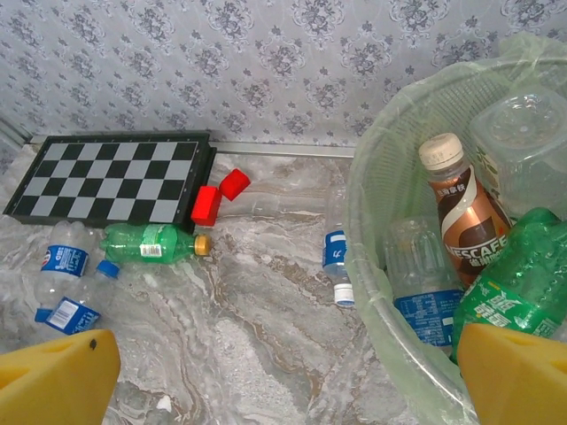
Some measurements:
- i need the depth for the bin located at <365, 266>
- roughly 7.9 inches
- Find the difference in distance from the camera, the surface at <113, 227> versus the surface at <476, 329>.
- roughly 17.5 inches
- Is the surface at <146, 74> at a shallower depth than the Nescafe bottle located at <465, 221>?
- no
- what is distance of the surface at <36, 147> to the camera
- roughly 29.8 inches
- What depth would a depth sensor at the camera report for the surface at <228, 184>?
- roughly 22.8 inches
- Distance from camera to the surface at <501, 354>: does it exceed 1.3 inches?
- yes
